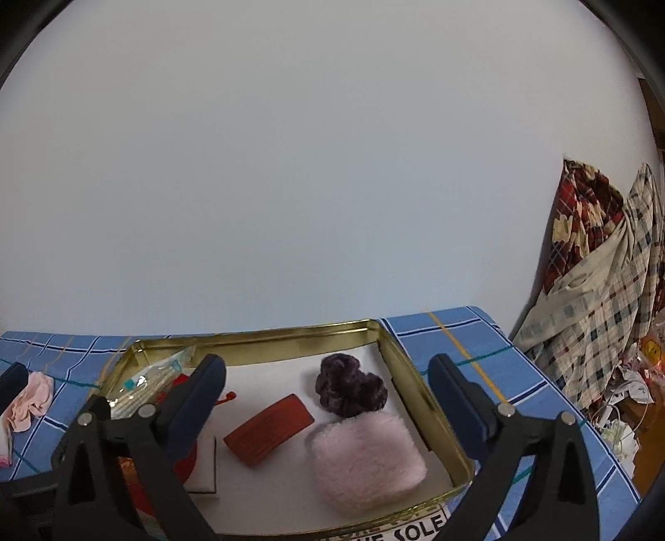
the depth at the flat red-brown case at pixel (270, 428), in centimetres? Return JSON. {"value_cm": 18.1}
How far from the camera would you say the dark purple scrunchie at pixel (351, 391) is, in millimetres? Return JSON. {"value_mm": 193}
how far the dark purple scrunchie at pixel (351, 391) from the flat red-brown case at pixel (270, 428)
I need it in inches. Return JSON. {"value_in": 2.9}
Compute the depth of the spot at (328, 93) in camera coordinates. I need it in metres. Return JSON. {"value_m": 0.235}
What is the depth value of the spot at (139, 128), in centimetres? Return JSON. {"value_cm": 20.8}
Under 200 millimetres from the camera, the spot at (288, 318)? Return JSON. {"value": false}
